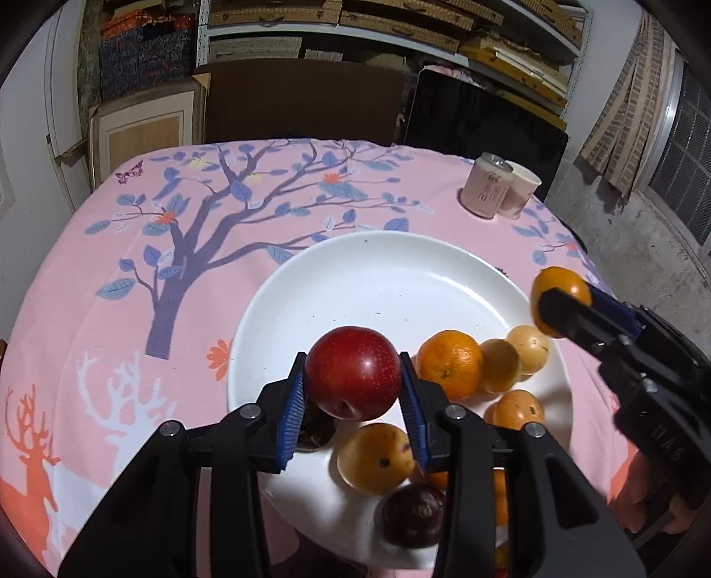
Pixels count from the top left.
**Question:** Estimate the camera's range to the spot at pixel (372, 72).
[1] 86.7 centimeters
[2] 60.8 centimeters
[3] 42.6 centimeters
**Answer:** [1] 86.7 centimeters

**Question:** Tell me the distance from the viewpoint to the large white oval ceramic plate at (378, 276).
[1] 23.5 centimeters
[2] 35.8 centimeters
**Answer:** [1] 23.5 centimeters

**Question:** what is distance between the spot at pixel (265, 451) and the large white oval ceramic plate at (378, 276)
[1] 11.2 centimeters
[2] 52.4 centimeters
[3] 31.3 centimeters
[4] 18.7 centimeters
**Answer:** [4] 18.7 centimeters

**Question:** how far is it the spot at pixel (433, 400) to the spot at pixel (469, 227)
[1] 32.5 centimeters
[2] 16.4 centimeters
**Answer:** [1] 32.5 centimeters

**Question:** Who's farther from the camera here, the spot at pixel (138, 251) or the spot at pixel (433, 400)?
[1] the spot at pixel (138, 251)
[2] the spot at pixel (433, 400)
**Answer:** [1] the spot at pixel (138, 251)

